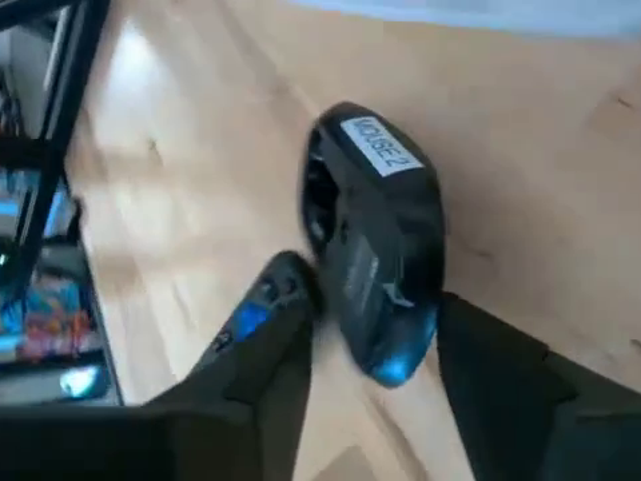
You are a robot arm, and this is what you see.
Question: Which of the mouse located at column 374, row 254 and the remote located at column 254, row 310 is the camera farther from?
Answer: The remote.

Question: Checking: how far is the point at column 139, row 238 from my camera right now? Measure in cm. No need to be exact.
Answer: About 38 centimeters.

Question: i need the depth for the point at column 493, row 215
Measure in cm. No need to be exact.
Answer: About 15 centimeters.

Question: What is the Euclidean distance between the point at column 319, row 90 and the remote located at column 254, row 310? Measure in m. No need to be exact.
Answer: About 0.11 meters.

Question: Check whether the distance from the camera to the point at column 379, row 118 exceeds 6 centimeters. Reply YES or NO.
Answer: YES.

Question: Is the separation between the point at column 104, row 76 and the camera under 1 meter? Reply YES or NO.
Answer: YES.

